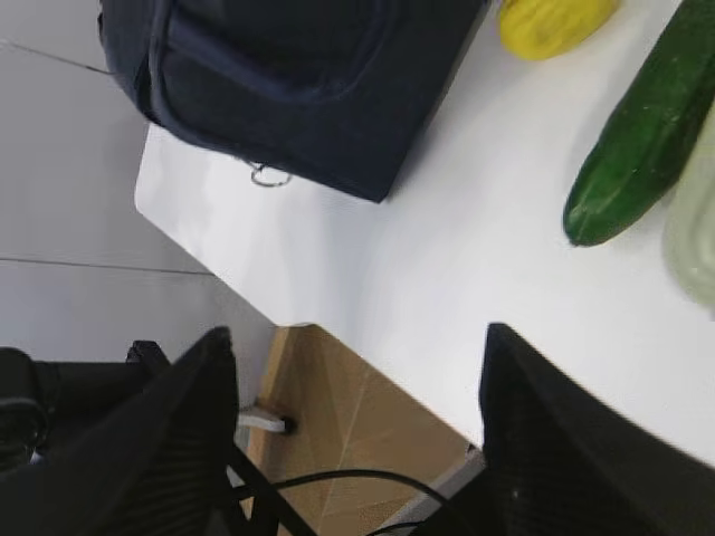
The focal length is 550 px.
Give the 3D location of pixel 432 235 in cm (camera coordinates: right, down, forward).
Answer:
(5.0, -0.9, 37.4)

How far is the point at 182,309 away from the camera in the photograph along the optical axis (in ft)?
4.834

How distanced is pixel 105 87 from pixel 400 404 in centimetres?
95.9

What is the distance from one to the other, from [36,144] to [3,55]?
0.564 feet

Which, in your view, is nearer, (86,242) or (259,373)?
(86,242)

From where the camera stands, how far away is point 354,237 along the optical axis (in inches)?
17.07

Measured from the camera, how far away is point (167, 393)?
0.088 meters

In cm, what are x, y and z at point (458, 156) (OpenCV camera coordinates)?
(6.6, -6.0, 36.5)

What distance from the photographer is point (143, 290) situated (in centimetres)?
137.8

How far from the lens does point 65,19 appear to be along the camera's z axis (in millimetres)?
994

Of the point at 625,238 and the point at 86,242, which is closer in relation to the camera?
the point at 625,238

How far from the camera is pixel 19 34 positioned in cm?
96.8

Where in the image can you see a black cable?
[359, 472]

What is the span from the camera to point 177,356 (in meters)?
1.533

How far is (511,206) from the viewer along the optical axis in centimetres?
33.1

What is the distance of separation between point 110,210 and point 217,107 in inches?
41.18

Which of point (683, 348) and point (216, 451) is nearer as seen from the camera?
point (216, 451)

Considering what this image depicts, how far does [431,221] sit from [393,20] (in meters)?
0.132
